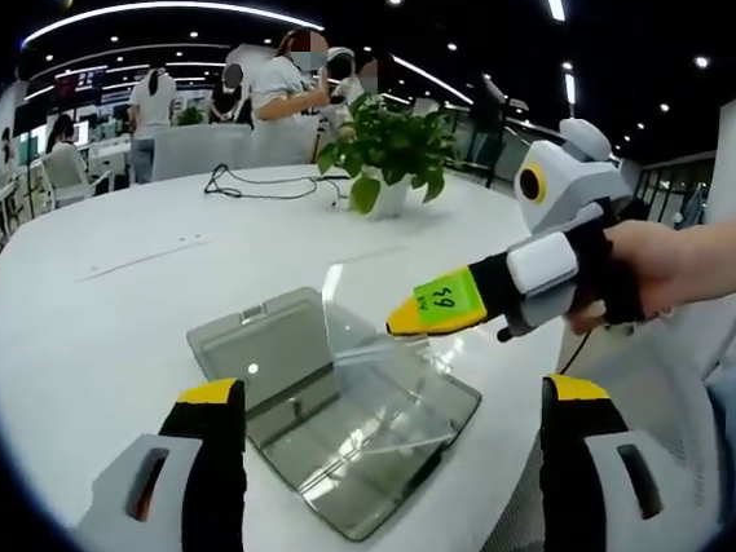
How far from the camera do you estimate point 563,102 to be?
323.3 centimetres

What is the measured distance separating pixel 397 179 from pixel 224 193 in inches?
18.08

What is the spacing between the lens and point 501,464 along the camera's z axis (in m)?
0.181

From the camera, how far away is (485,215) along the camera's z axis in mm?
941

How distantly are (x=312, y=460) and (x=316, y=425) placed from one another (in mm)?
34

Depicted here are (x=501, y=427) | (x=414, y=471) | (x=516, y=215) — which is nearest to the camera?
(x=414, y=471)

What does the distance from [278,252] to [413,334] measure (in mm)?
370

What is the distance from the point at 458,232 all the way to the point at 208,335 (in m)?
0.643

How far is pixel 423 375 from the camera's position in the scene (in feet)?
0.776

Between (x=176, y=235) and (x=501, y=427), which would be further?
(x=176, y=235)

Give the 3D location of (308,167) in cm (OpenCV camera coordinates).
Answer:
(-27.6, -48.6, 114.6)

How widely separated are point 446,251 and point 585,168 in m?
0.459

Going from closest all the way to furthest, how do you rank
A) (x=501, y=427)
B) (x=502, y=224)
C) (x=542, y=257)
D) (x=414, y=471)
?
(x=542, y=257) → (x=414, y=471) → (x=501, y=427) → (x=502, y=224)

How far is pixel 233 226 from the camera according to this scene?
50.6 centimetres

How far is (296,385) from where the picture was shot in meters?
0.199

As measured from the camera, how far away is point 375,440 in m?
0.202

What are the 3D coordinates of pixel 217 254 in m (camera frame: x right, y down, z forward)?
(-0.255, -0.034, 0.411)

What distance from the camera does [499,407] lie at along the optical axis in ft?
0.787

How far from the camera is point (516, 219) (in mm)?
1016

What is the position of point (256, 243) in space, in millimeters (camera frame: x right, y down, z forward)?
(-202, -56, 464)

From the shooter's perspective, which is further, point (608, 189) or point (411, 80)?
point (411, 80)

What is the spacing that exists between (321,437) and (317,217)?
50.4 cm
